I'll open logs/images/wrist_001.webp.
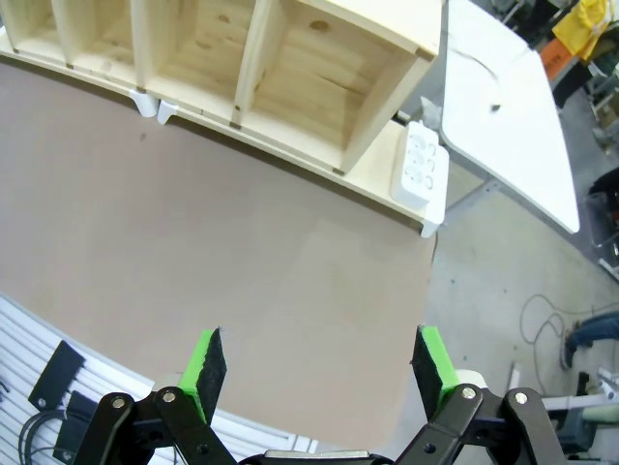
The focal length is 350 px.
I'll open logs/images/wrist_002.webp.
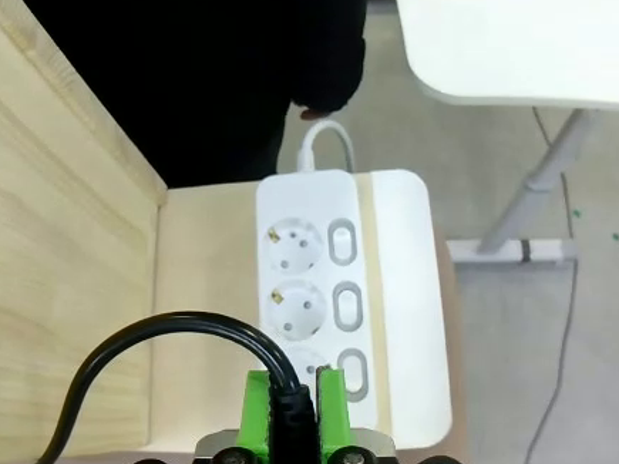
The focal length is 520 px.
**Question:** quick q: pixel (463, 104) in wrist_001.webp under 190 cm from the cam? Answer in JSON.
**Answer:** {"answer": true}

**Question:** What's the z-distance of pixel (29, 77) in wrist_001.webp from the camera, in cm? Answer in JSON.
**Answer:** {"answer_cm": 52.6}

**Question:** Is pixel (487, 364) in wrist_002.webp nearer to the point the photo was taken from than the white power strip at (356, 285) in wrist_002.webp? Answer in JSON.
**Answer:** {"answer": false}

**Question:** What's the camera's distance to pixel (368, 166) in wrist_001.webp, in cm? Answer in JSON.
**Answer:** {"answer_cm": 61.5}

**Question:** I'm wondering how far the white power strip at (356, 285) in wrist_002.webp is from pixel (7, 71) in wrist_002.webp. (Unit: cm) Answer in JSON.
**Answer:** {"answer_cm": 22.9}

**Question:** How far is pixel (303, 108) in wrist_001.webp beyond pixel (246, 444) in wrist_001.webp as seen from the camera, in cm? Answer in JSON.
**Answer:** {"answer_cm": 10.4}

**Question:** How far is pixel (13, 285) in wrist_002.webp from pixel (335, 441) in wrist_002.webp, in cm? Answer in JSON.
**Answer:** {"answer_cm": 16.1}

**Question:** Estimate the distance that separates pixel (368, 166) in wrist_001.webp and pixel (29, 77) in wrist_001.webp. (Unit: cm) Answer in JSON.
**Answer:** {"answer_cm": 75.9}

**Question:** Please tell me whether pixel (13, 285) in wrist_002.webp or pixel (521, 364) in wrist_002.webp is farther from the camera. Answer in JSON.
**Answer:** {"answer": "pixel (521, 364) in wrist_002.webp"}

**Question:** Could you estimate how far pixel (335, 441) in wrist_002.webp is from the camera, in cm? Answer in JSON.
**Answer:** {"answer_cm": 10.9}

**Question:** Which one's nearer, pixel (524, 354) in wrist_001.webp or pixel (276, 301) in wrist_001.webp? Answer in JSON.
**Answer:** {"answer": "pixel (276, 301) in wrist_001.webp"}

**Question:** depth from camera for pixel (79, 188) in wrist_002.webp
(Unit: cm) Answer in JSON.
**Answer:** {"answer_cm": 26.3}

